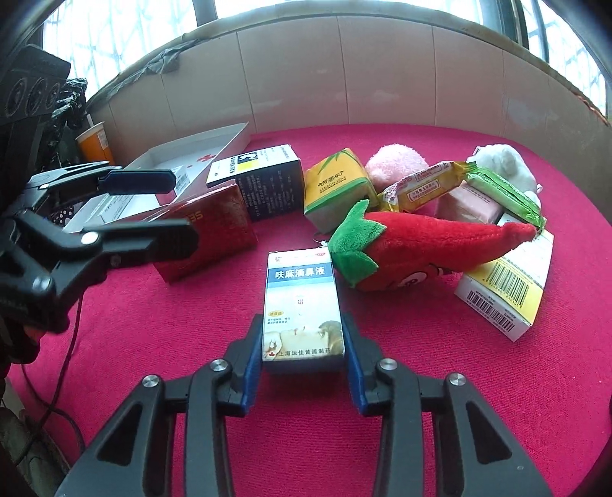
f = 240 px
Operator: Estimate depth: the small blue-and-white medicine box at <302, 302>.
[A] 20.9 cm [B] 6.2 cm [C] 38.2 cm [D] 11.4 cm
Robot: D
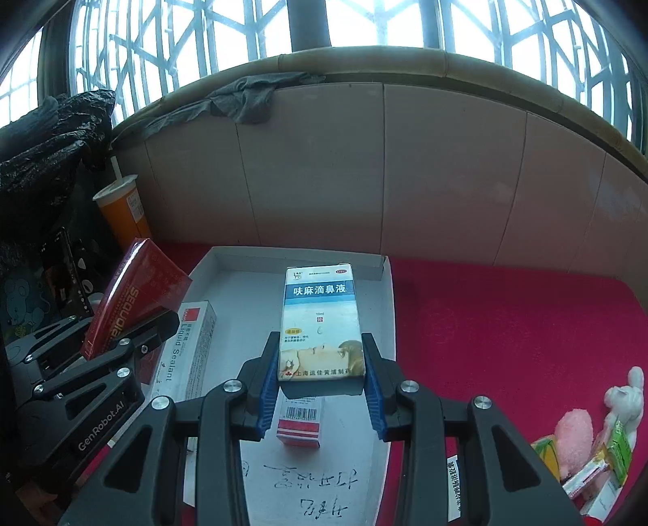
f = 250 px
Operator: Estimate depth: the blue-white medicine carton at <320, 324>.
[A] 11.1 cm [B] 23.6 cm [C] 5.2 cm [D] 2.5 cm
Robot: A
